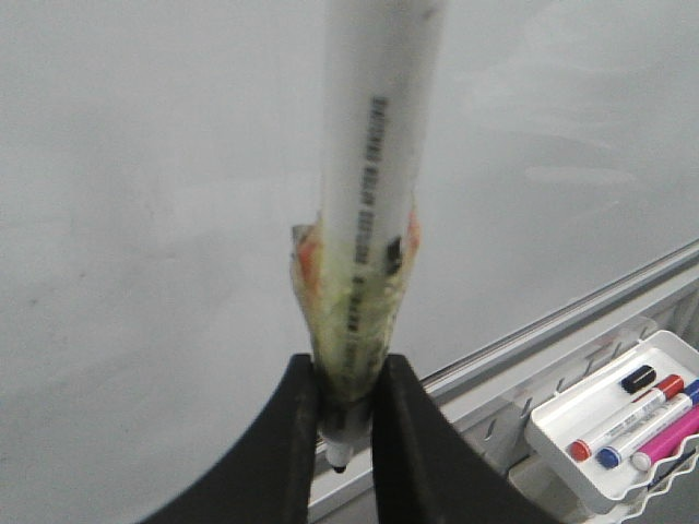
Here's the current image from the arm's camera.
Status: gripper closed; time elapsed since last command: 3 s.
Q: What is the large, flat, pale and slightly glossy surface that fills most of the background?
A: It is a whiteboard.
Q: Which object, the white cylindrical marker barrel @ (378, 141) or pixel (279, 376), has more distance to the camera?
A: pixel (279, 376)
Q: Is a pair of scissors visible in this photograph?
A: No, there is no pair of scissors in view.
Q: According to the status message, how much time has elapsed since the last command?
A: 3 s
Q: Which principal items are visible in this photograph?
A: Whiteboard, markers, white tray, dark gripper fingers
